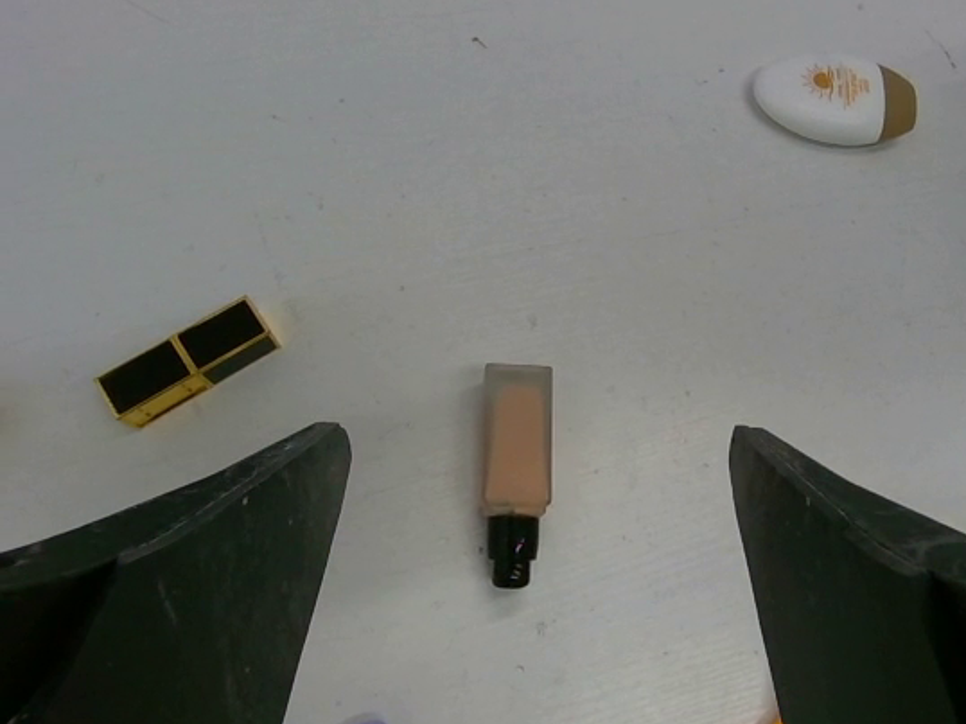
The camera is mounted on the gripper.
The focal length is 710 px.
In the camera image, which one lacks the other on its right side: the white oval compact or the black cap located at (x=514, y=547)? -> the white oval compact
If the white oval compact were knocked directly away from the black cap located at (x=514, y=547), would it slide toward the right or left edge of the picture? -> right
